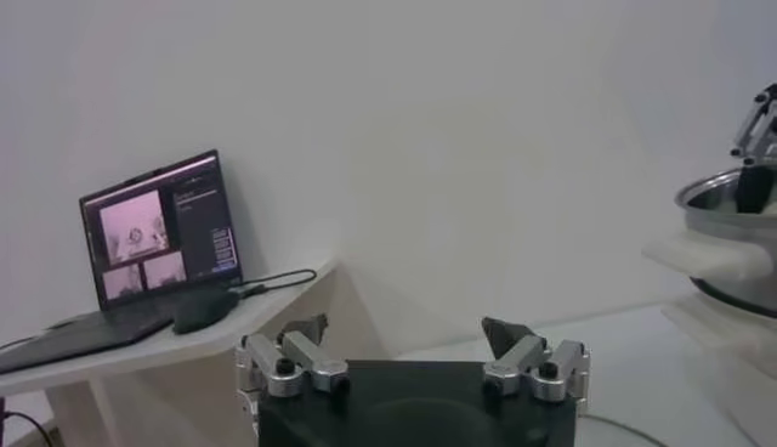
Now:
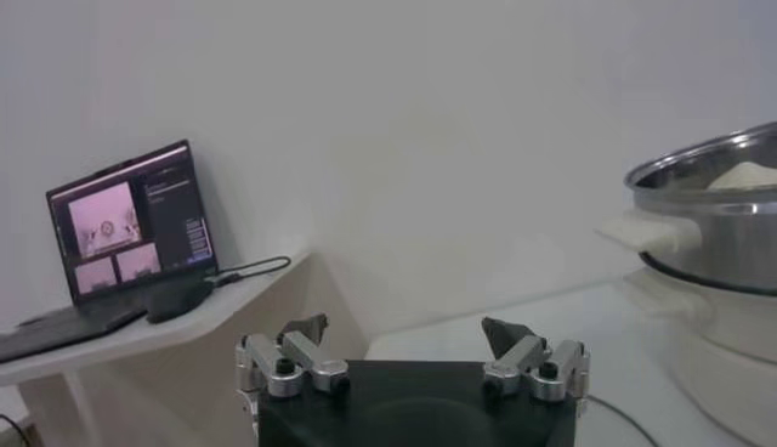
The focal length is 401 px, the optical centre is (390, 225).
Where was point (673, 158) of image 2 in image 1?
[726, 177]
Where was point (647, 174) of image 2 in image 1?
[700, 193]
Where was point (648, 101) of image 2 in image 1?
[691, 116]
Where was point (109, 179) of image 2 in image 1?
[140, 187]
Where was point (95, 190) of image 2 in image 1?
[125, 197]
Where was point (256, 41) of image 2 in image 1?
[288, 54]
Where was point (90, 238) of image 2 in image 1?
[119, 245]
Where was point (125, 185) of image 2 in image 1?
[155, 193]
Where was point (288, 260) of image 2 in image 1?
[314, 273]
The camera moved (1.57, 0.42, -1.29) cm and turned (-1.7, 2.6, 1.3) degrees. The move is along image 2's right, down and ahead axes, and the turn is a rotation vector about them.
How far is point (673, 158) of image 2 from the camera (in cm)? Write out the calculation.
In image 1: (726, 177)
Lens distortion: small
With the camera's turn undone = (726, 177) rotated by (1.7, -2.6, -1.3) degrees = (696, 160)
Disparity in x = 696 - 673 = 23 px
Pixels from centre = 696 - 390 = 306 px
Depth = (focal length * move right - pixels from centre * move ahead) / disparity = (401 * 1.57 - 306 * (-1.29)) / 23 = (629.57 - (-394.74)) / 23 = 1024.31 / 23 = 44.5 cm
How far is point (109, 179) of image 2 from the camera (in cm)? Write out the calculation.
In image 1: (140, 187)
Lens distortion: small
With the camera's turn undone = (140, 187) rotated by (1.7, -2.6, -1.3) degrees = (112, 180)
Disparity in x = 112 - 109 = 3 px, too small to triangulate
Depth ~ 81.4 cm
